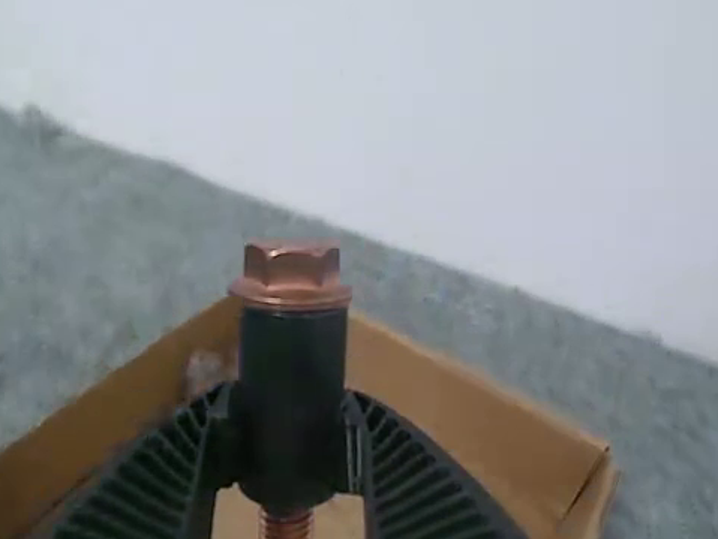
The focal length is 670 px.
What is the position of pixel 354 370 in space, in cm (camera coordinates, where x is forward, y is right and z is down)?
(28.5, -0.2, 4.3)

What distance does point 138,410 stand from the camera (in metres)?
0.249

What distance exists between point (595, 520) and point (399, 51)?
0.226 m

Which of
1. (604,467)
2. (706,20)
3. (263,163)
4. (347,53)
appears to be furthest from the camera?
(263,163)

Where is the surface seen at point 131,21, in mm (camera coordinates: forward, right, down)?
(388, -133, -145)

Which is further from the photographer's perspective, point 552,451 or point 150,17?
point 150,17

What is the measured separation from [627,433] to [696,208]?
0.107 metres

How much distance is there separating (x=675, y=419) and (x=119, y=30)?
0.365 m

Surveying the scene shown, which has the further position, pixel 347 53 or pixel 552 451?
pixel 347 53

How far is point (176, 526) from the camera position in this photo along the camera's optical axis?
0.088 m

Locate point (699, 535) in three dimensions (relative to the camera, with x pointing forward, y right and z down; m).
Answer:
(0.272, 0.133, 0.104)

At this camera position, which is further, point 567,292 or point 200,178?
point 200,178

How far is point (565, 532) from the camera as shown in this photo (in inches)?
9.64

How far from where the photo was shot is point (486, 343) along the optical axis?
0.348 m

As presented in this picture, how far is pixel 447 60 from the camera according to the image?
32.8 centimetres

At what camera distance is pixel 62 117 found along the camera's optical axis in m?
0.451

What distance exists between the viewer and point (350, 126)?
367mm

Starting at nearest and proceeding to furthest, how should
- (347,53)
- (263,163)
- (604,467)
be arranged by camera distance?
(604,467), (347,53), (263,163)

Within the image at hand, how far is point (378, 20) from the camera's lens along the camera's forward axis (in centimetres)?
33.1

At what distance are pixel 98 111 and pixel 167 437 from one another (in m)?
0.382

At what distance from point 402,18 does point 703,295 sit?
0.199 meters

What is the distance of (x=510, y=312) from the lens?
37.3cm

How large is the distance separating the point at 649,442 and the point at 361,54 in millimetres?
229
